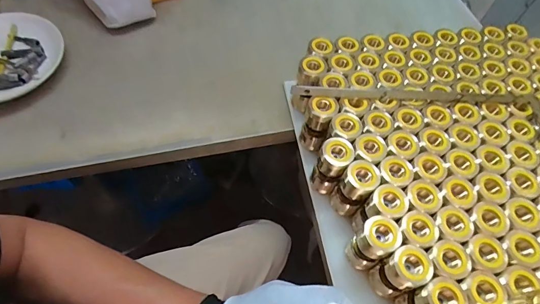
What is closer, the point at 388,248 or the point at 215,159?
the point at 388,248

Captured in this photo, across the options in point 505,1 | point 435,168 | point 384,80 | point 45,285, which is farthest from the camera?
point 505,1

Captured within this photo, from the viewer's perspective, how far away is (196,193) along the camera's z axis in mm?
1218

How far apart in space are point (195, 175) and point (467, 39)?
0.912m

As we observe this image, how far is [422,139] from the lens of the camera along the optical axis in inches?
18.01

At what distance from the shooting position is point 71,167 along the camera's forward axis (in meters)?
0.486

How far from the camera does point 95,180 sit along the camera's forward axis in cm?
111.8

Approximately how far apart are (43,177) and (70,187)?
68.7 centimetres

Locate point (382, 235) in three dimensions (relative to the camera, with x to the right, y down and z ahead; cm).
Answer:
(12.7, 9.3, 39.3)

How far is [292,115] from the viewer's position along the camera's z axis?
566 millimetres

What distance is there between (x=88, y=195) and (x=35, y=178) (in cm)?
68.7

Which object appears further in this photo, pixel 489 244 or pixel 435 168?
pixel 435 168

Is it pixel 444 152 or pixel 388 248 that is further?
pixel 444 152

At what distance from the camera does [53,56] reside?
0.551 meters

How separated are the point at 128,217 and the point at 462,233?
3.446 ft

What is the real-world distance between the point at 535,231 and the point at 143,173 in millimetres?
1034

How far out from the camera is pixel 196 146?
528 mm

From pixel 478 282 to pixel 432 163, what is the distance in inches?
5.45

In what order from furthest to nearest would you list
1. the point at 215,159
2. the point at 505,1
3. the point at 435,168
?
the point at 215,159, the point at 505,1, the point at 435,168

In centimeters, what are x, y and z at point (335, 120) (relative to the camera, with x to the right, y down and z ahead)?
(8.7, -4.2, 46.0)

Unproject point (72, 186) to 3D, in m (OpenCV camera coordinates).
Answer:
(-0.641, 0.110, 1.098)

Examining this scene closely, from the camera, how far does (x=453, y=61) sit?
53.3cm

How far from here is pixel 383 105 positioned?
48.1cm
